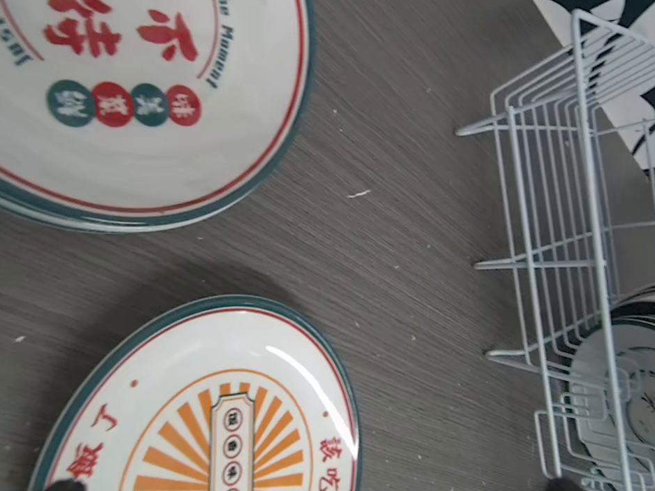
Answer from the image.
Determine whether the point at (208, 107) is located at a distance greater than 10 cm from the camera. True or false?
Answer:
True.
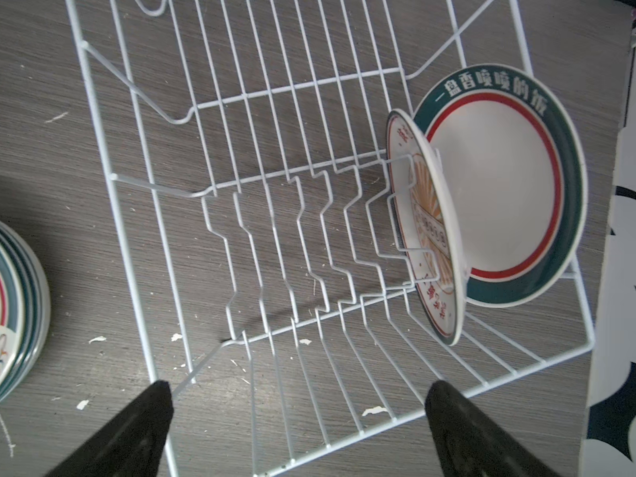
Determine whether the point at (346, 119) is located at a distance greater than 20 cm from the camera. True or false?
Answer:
True.
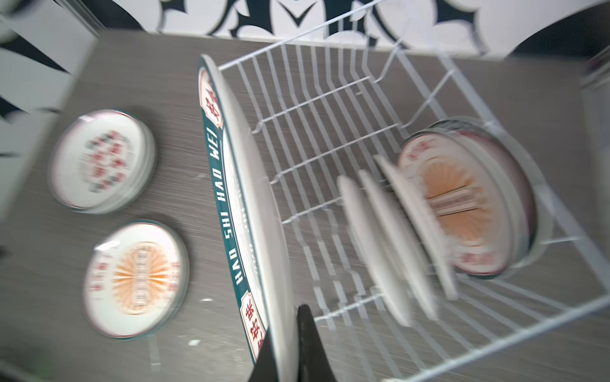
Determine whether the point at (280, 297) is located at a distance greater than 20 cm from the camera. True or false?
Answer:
False.
